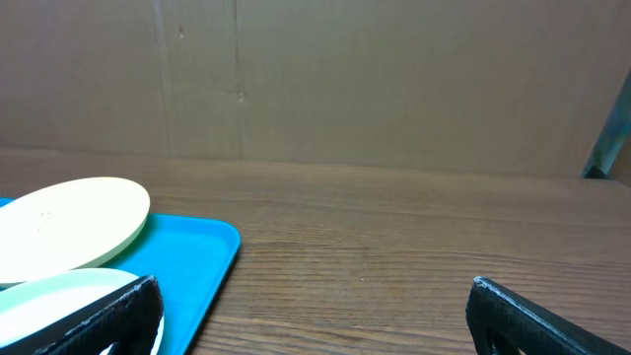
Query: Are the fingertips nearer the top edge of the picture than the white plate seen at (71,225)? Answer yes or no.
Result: No
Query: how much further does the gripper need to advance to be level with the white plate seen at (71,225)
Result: 26.6 cm
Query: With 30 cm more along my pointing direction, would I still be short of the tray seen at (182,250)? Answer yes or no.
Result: No
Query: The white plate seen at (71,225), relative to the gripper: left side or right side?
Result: Left
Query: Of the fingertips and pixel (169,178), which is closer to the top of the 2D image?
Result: Pixel (169,178)
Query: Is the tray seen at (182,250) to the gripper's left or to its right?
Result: Left
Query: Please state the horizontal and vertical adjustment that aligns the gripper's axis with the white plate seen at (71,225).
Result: Left 30.8 cm, down 15.2 cm
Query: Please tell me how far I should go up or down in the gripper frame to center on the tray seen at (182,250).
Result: Down 16.5 cm
